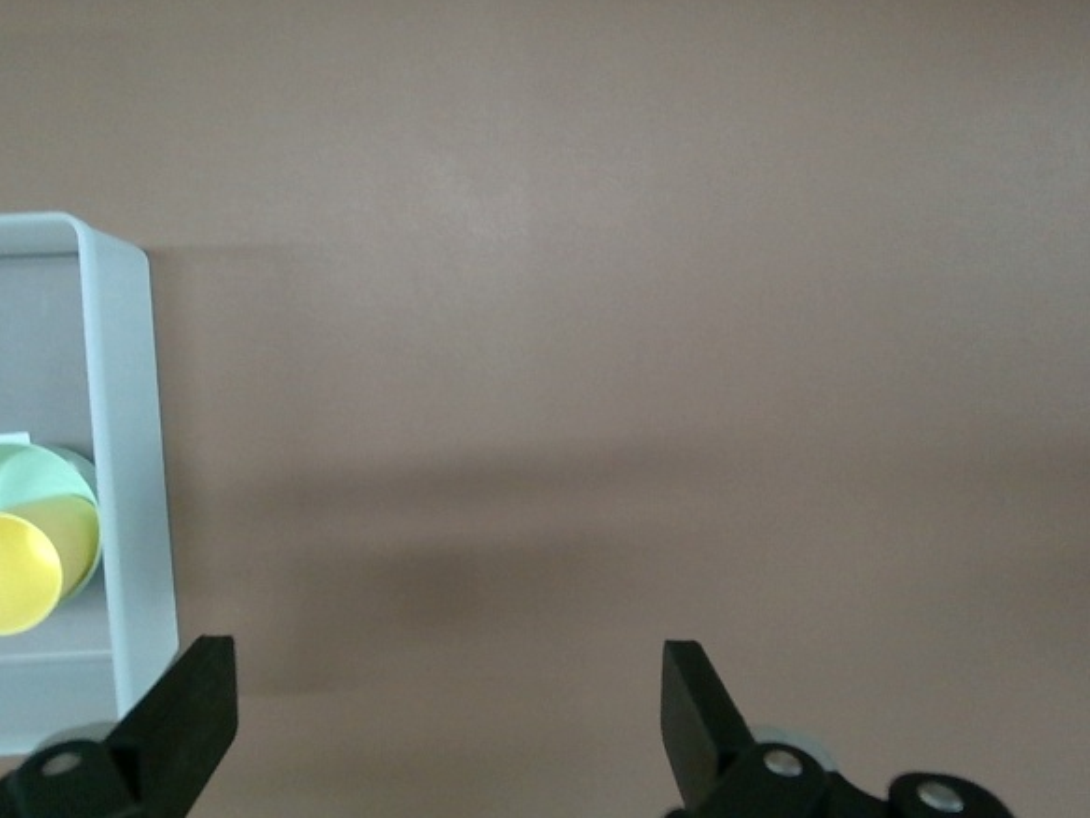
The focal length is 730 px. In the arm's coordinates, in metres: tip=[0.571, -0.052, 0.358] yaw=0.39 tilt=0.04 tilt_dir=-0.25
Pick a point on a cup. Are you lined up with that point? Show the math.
Cup: pixel (10, 564)
Going straight down, the gripper lands at: (470, 408)
Error right in the image ≈ -0.284 m
Error up in the image ≈ -0.079 m
Image right, in the arm's axes = (cos(yaw), sin(yaw)) = (cos(0.39), sin(0.39)) = (0.925, 0.380)
Image up, in the arm's axes = (-sin(yaw), cos(yaw)) = (-0.380, 0.925)
Move = error right × image right + error up × image up = -0.284 × (0.925, 0.380) + (-0.079) × (-0.380, 0.925) = (-0.233, -0.181) m
New position = tip + move = (0.571, -0.052) + (-0.233, -0.181) = (0.338, -0.233) m
Distance to move = √((-0.233)² + (-0.181)²) = 0.295 m
Lined up (within 0.02 m)? 0.295 ≥ 0.02, so no
